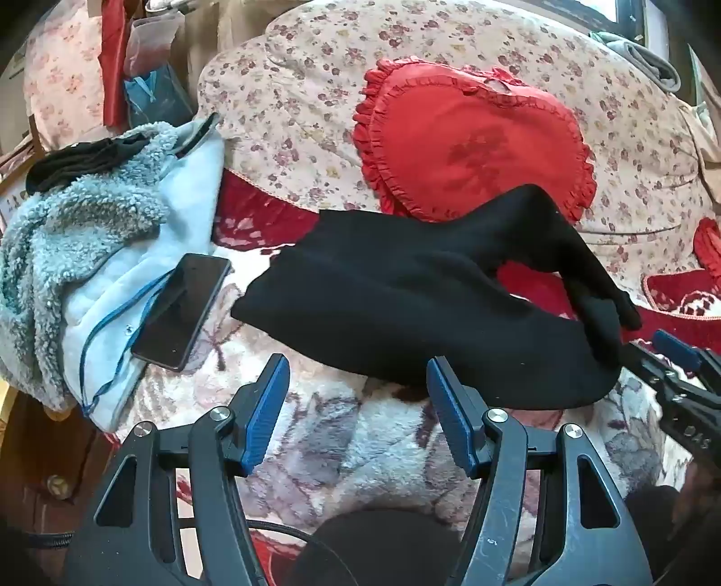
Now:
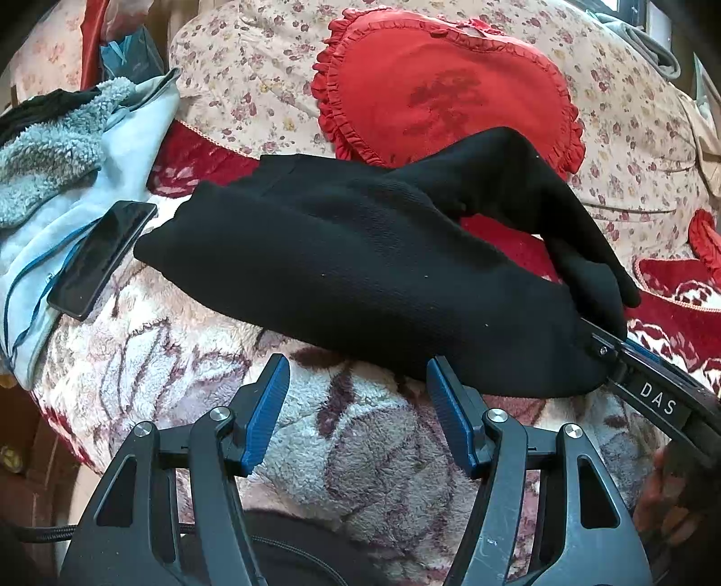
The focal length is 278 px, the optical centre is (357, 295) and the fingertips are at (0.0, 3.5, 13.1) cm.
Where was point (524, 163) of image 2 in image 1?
[546, 218]
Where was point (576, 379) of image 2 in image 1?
[585, 394]
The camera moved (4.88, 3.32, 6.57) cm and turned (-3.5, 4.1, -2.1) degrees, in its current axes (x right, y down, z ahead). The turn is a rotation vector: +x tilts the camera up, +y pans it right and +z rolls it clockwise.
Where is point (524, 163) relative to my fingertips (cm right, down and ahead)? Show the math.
Match in image 1: (546, 218)
Lens distortion: too large to triangulate
Depth by eye ~ 23.2 cm
Right of the camera ~ 17.8 cm
Down from the camera ~ -14.0 cm
Offset = (right, down, depth) - fingertips = (17.8, -14.0, 23.2) - (0.0, 3.5, 13.1) = (17.8, -17.5, 10.1) cm
Is that point where the fingertips would close? no
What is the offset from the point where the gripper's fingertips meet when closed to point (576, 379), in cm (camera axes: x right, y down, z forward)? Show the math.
Match in image 1: (585, 394)
Lens distortion: too large to triangulate
Depth by eye ~ 14.2 cm
Right of the camera ~ 15.3 cm
Down from the camera ~ 5.9 cm
Offset = (right, down, depth) - fingertips = (15.3, 5.9, 14.2) - (0.0, 3.5, 13.1) = (15.3, 2.4, 1.1) cm
Is that point where the fingertips would close? no
